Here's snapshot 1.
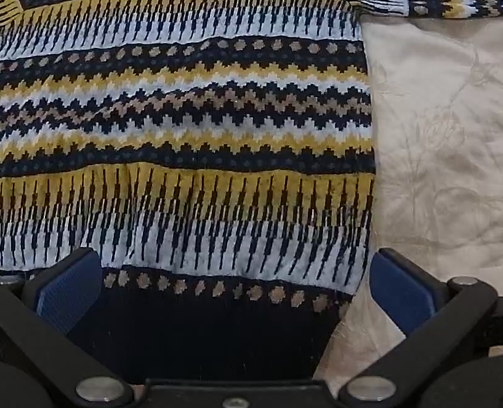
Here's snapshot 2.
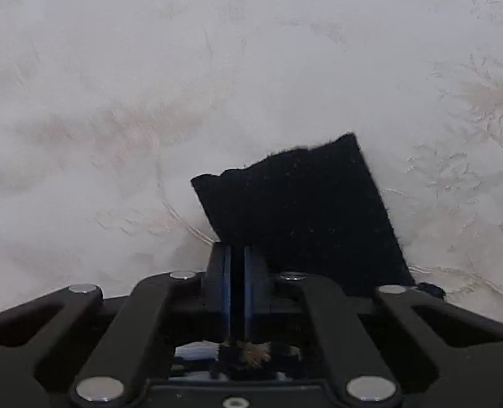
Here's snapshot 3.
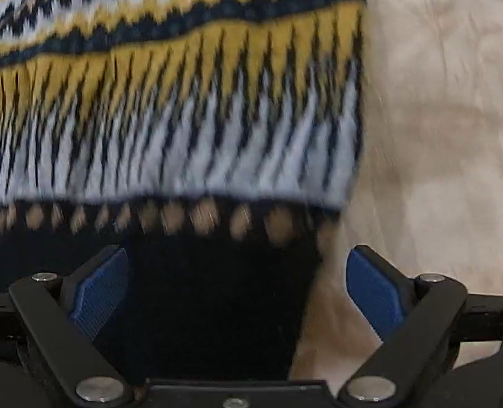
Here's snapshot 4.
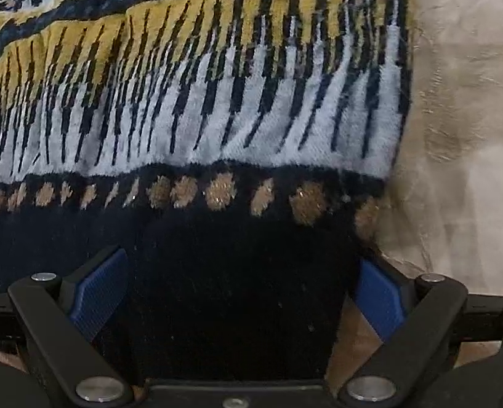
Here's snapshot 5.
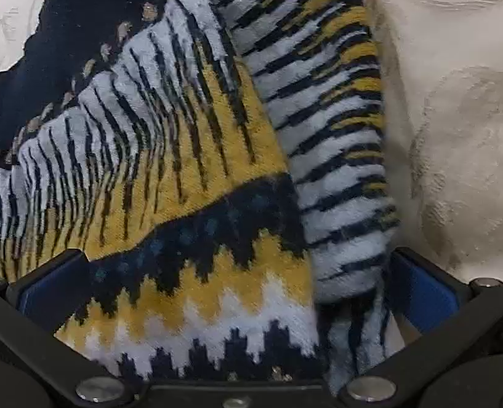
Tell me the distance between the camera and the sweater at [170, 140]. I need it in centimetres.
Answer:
That's 17.2 cm.
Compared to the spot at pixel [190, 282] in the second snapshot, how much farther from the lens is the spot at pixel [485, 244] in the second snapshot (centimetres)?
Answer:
That's about 7.7 cm.
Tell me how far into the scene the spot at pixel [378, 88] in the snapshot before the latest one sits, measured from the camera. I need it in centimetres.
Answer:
I'd estimate 13.8 cm.
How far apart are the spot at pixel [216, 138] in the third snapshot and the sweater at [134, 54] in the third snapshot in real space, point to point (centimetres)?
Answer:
That's roughly 8.0 cm.
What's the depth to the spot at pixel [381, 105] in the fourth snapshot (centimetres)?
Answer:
Depth: 13.7 cm.
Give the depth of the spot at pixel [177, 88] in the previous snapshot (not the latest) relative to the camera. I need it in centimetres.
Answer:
Approximately 17.6 cm.
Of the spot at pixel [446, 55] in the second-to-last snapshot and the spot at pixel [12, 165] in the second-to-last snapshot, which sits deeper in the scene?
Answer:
The spot at pixel [12, 165] in the second-to-last snapshot is the more distant one.
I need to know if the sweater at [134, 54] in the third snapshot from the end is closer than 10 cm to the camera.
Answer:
Nope
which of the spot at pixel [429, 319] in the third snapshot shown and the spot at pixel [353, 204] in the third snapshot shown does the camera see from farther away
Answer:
The spot at pixel [353, 204] in the third snapshot shown is further away.
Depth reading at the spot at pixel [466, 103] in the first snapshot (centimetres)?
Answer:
38.9 cm, roughly.
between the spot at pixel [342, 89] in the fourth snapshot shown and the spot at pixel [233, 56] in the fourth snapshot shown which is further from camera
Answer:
That's the spot at pixel [233, 56] in the fourth snapshot shown.
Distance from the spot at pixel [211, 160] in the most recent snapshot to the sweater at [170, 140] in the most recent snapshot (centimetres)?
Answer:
About 2.6 cm.
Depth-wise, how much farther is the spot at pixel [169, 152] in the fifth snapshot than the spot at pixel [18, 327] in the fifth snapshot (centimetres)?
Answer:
The gap is 9.7 cm.
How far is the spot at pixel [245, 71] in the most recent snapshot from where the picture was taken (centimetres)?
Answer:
Around 15.2 cm.
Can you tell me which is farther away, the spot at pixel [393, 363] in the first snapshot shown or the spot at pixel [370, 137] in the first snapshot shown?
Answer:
Probably the spot at pixel [370, 137] in the first snapshot shown.
